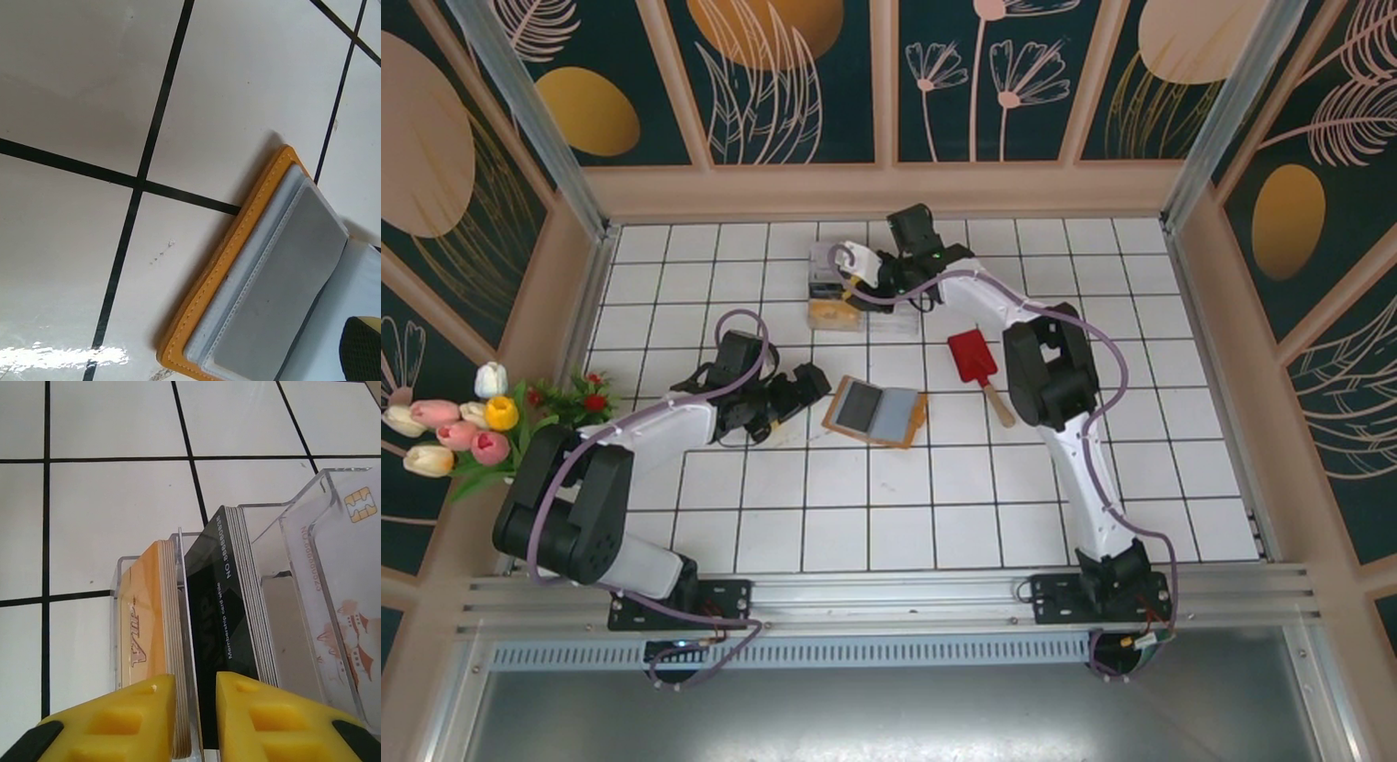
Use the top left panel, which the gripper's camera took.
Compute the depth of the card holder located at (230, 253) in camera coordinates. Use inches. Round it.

6

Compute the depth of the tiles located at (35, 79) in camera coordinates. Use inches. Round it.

4

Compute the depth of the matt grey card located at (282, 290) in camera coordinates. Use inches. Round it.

7

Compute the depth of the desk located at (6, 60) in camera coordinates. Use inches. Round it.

4

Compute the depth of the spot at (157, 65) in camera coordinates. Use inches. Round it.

5

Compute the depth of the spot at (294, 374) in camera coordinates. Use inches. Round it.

7

